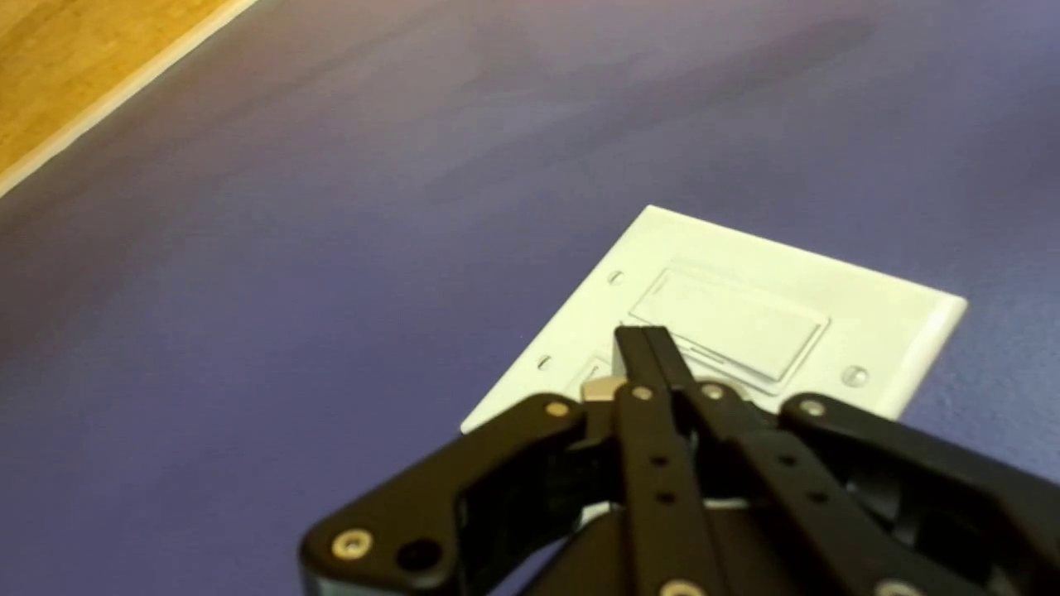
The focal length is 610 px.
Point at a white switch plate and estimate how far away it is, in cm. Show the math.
Pixel: (789, 321)
Endpoints: (551, 319), (965, 306)
Size in pixels = sqrt((965 - 551)^2 + (319 - 306)^2) = 414 px
True size ≈ 14.0 cm
Distance = focal length * true size / size in pixels = 610 * 14.0 / 414 = 20.6 cm
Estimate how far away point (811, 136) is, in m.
0.252
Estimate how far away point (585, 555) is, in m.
0.086
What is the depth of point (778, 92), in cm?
27.8
